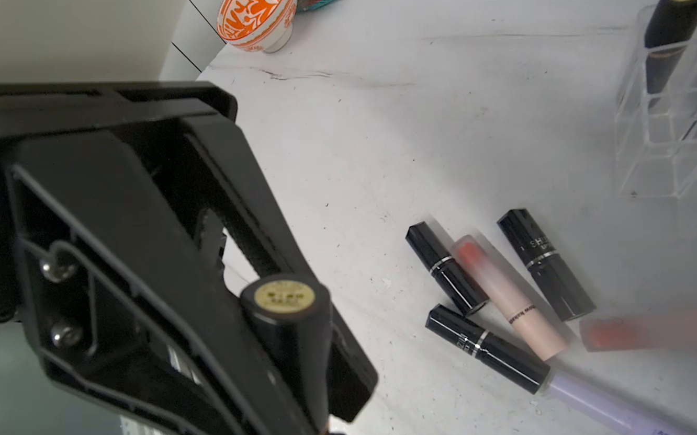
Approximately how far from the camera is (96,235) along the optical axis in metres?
0.060

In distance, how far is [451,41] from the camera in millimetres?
380

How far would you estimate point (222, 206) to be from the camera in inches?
3.57

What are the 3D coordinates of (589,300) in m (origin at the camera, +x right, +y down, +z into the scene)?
(0.147, 0.050, 0.247)

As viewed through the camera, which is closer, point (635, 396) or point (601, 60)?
point (635, 396)

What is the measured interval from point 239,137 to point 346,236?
0.805 ft

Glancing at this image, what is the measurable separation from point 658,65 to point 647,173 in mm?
65

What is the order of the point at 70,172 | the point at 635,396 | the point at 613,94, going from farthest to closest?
1. the point at 613,94
2. the point at 635,396
3. the point at 70,172

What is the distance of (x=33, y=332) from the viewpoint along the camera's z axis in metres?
0.070

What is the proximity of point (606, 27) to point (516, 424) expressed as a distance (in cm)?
28.7

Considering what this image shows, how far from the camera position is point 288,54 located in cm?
47.6

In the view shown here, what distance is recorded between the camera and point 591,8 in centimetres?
33.8

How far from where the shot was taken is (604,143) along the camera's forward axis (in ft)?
0.961

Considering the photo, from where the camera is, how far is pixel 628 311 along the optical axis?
249 mm

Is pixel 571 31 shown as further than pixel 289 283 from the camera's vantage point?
Yes

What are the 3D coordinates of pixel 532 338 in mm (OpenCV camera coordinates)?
(116, 74, 246)

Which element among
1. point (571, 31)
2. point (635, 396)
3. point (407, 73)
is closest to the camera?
point (635, 396)

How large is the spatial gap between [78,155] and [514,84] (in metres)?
0.343

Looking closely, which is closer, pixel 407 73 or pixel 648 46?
pixel 648 46

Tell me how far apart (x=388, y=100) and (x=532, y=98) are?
0.407ft

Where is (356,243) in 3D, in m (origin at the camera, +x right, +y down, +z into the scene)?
(0.005, 0.024, 0.336)

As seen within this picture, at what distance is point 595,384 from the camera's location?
0.240 metres

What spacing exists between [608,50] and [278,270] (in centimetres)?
33.9
